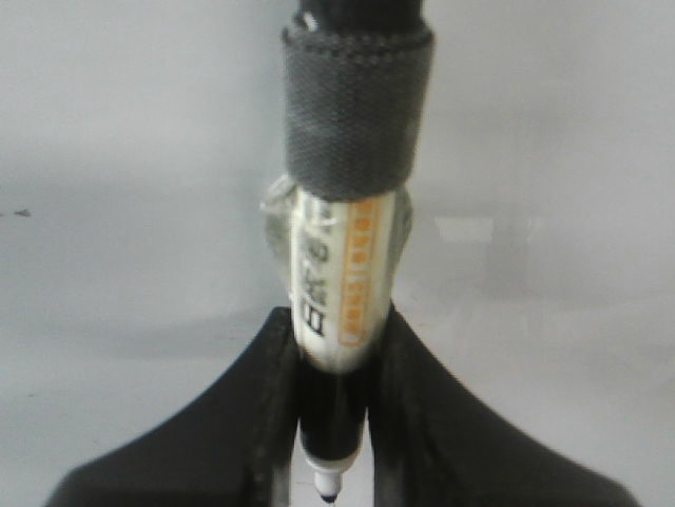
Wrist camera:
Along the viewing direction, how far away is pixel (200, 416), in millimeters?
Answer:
75 millimeters, roughly.
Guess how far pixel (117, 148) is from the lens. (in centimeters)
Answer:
Around 9.8 centimeters.
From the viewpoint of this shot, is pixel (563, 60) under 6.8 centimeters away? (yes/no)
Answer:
No
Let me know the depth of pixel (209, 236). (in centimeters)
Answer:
About 11.3 centimeters from the camera.
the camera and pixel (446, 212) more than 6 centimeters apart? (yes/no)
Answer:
Yes
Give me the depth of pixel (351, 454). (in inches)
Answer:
Roughly 4.6 inches.
